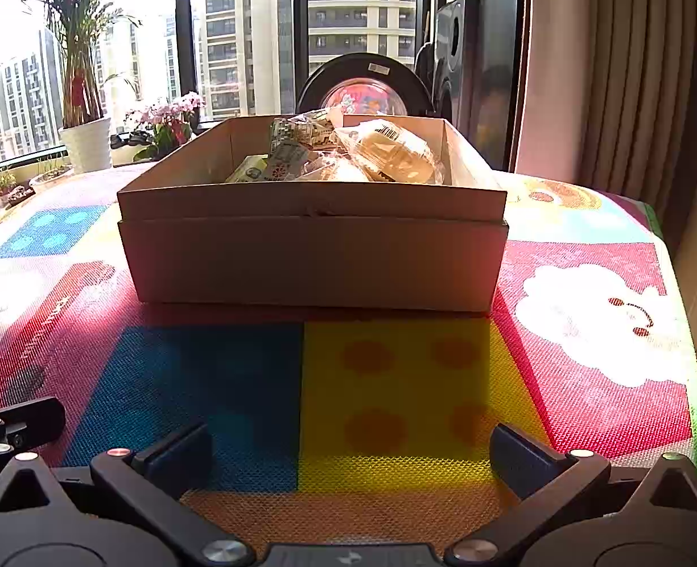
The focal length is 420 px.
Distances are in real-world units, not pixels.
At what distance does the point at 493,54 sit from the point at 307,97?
2.969 feet

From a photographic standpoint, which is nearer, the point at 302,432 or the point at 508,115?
the point at 302,432

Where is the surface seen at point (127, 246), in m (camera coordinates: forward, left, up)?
(0.210, 0.120, 0.022)

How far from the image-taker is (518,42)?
1.771ft

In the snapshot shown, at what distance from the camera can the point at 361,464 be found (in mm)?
144

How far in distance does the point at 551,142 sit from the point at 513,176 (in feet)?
0.56

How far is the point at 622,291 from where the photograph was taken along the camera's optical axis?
0.805 feet

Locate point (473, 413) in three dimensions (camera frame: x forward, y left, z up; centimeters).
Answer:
(16.5, -5.2, -5.3)

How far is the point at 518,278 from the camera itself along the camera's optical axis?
10.07 inches

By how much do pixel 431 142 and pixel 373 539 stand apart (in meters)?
0.31

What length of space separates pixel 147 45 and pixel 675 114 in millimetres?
2608

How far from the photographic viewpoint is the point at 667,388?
6.84 inches

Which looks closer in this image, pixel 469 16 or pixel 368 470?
pixel 368 470

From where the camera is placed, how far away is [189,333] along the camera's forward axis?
20.6cm

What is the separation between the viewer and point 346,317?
21.6 centimetres

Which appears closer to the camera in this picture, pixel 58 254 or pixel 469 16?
pixel 58 254

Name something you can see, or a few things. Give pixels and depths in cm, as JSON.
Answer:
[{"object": "colourful play mat", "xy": [400, 385], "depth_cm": 17.6}]

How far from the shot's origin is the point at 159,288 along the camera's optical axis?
222 mm
